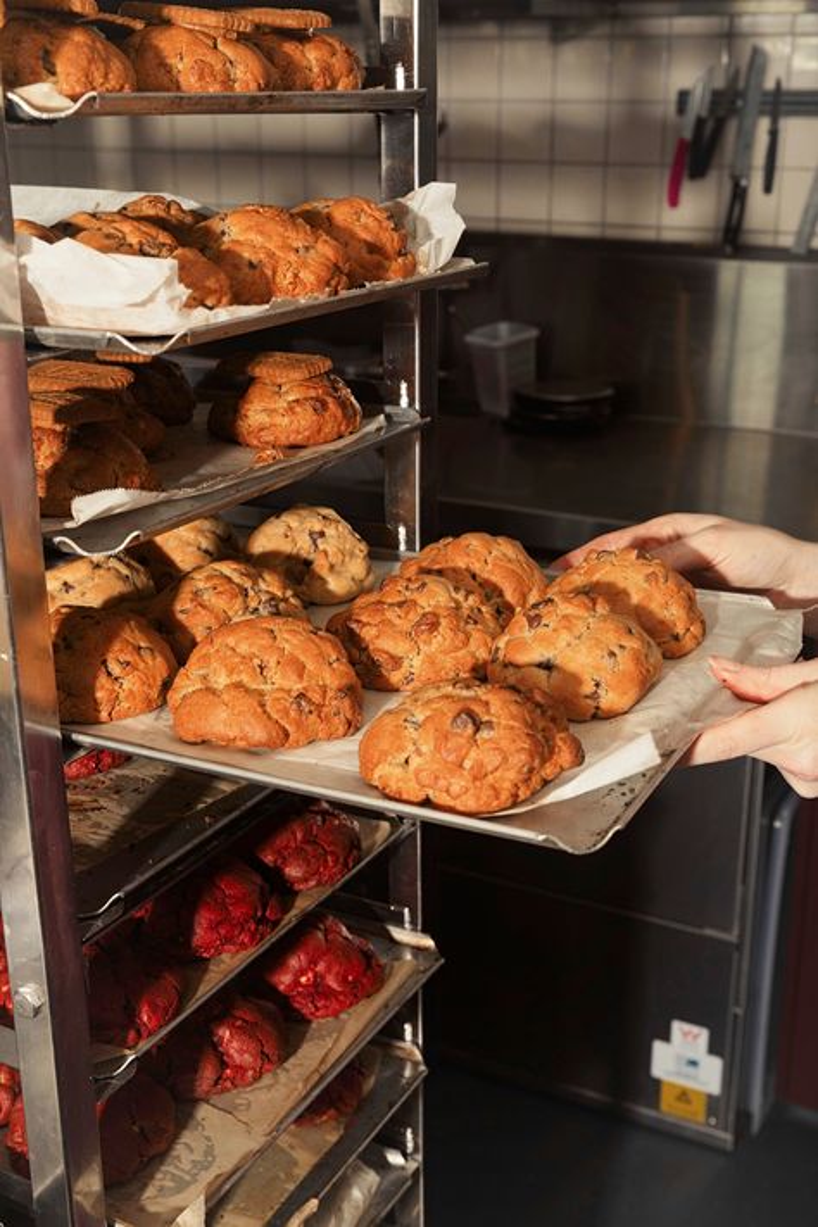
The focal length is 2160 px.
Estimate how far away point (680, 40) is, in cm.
360.0
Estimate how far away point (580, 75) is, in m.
3.75
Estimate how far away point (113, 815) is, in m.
1.92
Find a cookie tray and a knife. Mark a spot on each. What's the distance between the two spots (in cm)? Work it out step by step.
Cookie tray: at (254, 316), depth ≈ 169.6 cm
Knife: at (744, 145), depth ≈ 354.1 cm
Difference across the image ≈ 85.7 cm
Depth difference = 354.1 − 169.6 = 184.5 cm
Straight-line distance = √(difference across the image² + depth difference²) = √(85.7² + 184.5²) = 203.4 cm
